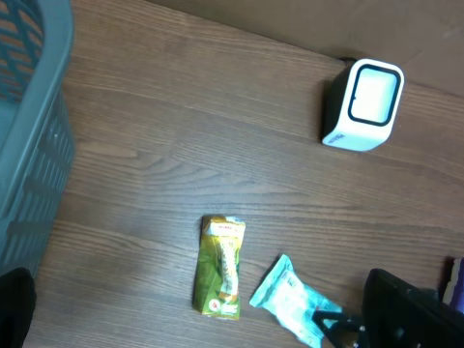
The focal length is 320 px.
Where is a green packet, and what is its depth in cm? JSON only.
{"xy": [283, 295], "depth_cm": 45.2}
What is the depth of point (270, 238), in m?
0.481
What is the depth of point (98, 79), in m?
0.480
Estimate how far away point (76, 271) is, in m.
0.429
